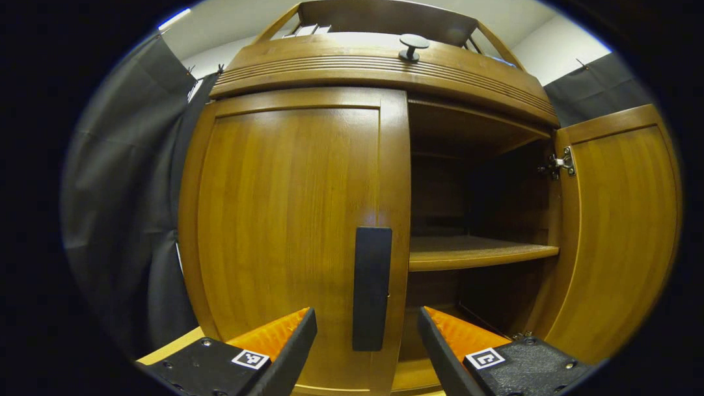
Tell me how wide the dark vertical handle is.
=> 3.1cm.
Is the wooden shoe cabinet nearer the camera than the dark vertical handle, or is it the reverse?
=> The dark vertical handle.
